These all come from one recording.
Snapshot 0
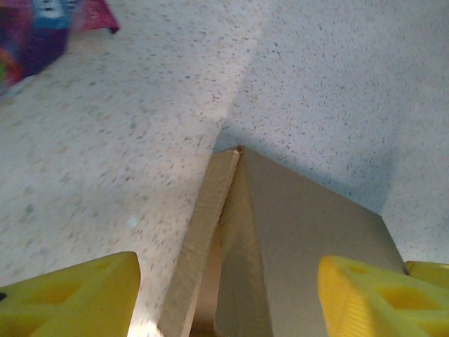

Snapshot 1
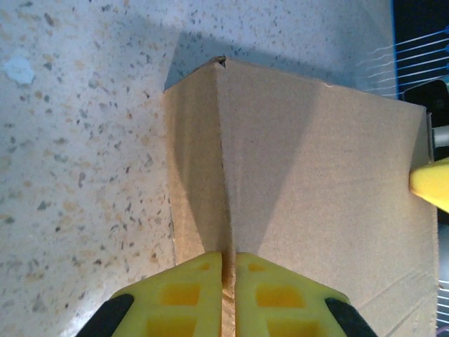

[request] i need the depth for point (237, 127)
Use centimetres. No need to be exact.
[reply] 10
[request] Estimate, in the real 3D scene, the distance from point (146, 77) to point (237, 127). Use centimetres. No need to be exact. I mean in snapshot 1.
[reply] 4
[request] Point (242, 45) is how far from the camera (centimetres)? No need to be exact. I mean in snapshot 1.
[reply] 16
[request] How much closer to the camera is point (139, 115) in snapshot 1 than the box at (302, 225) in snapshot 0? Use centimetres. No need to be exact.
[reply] 8
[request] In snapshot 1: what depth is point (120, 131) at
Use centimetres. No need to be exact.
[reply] 10
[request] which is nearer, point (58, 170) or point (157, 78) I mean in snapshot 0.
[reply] point (58, 170)
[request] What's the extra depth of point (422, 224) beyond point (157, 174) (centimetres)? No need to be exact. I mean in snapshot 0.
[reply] 20
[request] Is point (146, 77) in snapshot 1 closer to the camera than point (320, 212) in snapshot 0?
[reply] yep
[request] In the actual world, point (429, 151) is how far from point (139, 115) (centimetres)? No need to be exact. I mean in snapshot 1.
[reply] 25
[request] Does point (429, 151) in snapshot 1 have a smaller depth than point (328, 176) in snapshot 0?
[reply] yep
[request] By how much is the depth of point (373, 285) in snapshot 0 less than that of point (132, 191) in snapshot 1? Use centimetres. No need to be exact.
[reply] 4
